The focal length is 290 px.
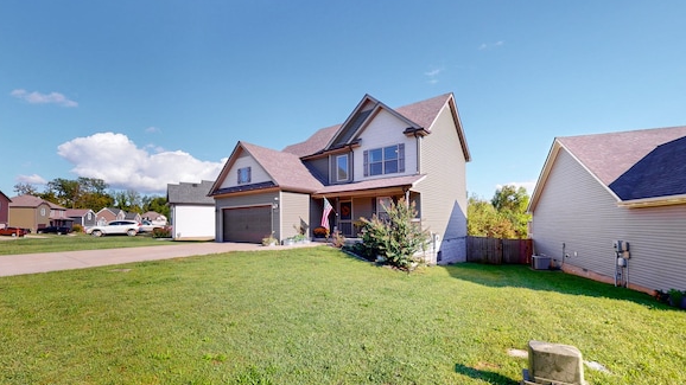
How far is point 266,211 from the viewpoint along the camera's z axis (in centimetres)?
1780

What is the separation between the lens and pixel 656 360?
4.00 metres

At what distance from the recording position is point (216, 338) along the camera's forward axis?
14.1 ft

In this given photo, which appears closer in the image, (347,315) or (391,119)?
(347,315)

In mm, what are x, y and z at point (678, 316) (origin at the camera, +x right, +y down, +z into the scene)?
(7384, 2743, 6297)

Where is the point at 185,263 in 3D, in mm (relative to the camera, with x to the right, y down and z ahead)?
(-5717, 2590, 10518)

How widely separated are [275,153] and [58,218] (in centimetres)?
5500

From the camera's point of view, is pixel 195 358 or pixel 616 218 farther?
pixel 616 218

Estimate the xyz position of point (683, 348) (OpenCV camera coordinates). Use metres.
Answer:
(5.34, 2.46, 4.48)

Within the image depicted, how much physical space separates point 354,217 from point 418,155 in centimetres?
516

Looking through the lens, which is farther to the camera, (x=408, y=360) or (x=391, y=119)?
(x=391, y=119)

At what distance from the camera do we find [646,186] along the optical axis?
9399 millimetres

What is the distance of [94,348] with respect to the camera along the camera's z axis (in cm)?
394

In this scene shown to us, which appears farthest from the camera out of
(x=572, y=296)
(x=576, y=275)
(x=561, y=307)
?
(x=576, y=275)

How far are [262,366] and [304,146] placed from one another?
798 inches

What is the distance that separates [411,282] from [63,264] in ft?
39.7

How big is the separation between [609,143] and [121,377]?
1809 centimetres

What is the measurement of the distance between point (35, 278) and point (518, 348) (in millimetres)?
11569

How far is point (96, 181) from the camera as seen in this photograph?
3006 inches

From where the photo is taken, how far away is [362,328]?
4836 millimetres

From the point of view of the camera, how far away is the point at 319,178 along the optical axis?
19982mm

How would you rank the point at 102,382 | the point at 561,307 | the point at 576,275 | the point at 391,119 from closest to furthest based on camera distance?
the point at 102,382, the point at 561,307, the point at 576,275, the point at 391,119

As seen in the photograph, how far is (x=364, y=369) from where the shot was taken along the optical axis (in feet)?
11.5
